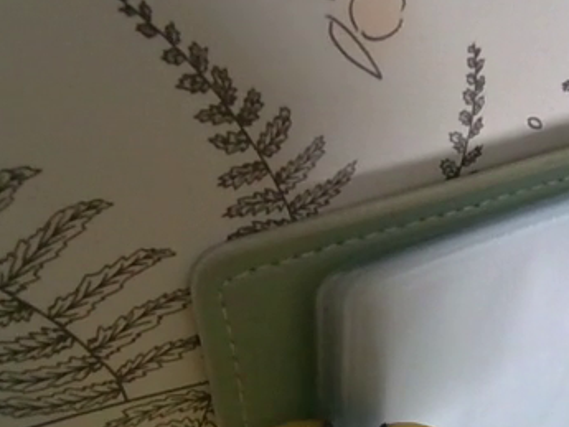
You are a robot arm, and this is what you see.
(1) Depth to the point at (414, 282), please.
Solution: around 89 millimetres
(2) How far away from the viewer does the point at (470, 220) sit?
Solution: around 93 millimetres
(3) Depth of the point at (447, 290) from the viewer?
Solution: around 92 millimetres
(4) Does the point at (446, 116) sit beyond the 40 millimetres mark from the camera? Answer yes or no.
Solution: yes
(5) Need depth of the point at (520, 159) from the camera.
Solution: around 93 millimetres
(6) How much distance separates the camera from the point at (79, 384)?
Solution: around 79 millimetres
